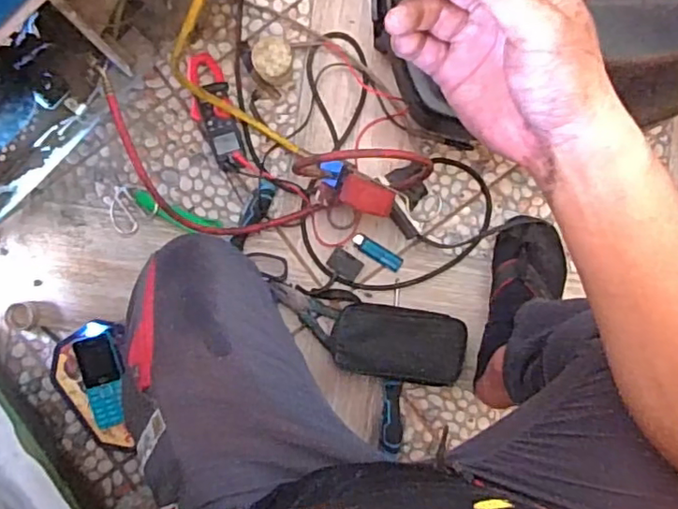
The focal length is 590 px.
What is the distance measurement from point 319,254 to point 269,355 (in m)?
0.28

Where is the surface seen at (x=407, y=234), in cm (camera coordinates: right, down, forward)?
(10.0, -2.9, 85.9)

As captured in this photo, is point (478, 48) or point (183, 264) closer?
point (478, 48)

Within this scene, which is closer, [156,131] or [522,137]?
[522,137]

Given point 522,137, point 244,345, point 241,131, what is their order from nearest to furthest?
point 522,137
point 244,345
point 241,131

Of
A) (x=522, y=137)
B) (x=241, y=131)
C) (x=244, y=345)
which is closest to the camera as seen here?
(x=522, y=137)

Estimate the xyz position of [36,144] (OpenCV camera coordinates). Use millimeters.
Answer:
(-401, -146, 785)

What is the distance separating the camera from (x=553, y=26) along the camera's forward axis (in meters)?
0.29

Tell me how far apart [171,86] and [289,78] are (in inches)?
7.02

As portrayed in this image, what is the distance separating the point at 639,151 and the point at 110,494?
85.2 cm

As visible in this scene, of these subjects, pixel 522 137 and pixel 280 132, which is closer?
pixel 522 137

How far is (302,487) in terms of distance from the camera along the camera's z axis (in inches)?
19.69

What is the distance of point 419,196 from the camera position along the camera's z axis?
86.7 cm

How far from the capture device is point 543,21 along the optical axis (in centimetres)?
28.6

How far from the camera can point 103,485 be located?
0.87 meters

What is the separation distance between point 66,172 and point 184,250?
12.52 inches

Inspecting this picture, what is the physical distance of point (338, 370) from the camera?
883 mm

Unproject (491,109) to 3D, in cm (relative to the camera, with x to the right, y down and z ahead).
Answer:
(8.8, -8.4, 34.2)

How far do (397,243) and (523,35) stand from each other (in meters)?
0.60

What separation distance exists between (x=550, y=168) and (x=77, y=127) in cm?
66.9

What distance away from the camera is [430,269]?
0.89 meters

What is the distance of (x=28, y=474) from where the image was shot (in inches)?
30.30

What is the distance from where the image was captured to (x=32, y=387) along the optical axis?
87.9cm
